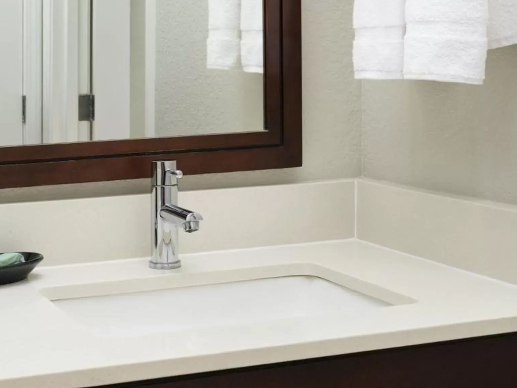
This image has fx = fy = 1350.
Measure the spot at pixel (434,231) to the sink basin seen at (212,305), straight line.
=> Looks like 0.35 meters.
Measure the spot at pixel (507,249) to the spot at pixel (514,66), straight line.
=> Looks like 0.25 meters.
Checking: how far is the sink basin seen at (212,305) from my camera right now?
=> Roughly 1.96 meters from the viewpoint.
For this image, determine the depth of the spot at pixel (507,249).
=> Maybe 1.88 meters.
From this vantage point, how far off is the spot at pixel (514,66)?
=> Around 1.88 meters.
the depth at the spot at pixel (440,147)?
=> It's roughly 2.03 meters from the lens.
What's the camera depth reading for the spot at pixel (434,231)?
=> 2.01 meters, roughly.
